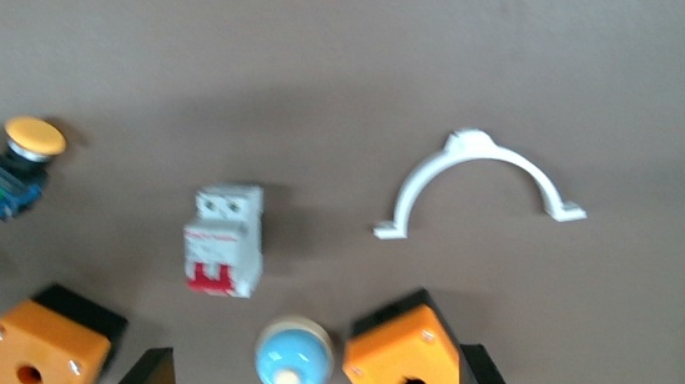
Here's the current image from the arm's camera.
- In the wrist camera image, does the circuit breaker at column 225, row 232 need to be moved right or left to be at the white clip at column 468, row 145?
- Right
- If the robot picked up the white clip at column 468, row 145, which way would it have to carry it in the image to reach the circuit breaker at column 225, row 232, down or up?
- Down
